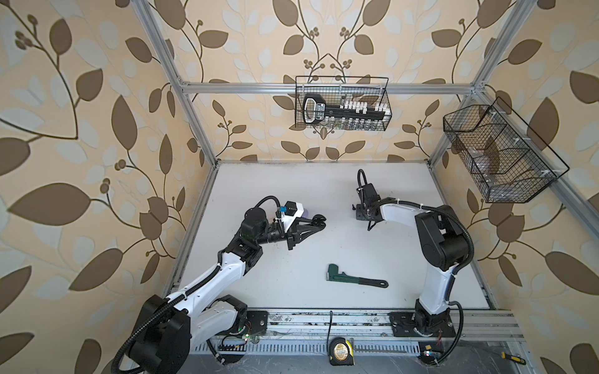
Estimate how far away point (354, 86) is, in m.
0.92
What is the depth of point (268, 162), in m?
1.24
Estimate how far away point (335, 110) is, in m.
0.85
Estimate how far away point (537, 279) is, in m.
0.71
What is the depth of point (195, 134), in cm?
109.8
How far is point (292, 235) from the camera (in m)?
0.64
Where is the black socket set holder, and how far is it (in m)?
(316, 109), 0.847 m
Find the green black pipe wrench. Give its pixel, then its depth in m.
(333, 274), 0.847 m
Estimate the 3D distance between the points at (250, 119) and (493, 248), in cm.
112.3
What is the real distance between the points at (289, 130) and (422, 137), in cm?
65.6
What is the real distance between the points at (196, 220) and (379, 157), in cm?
97.0
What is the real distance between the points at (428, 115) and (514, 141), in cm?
38.2
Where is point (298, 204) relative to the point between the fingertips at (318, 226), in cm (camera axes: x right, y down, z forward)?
-5.9, -7.5, -7.6
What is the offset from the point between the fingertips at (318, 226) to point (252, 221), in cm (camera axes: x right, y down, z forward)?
-17.6, -3.3, -11.1
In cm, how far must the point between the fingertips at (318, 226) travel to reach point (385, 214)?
21.4
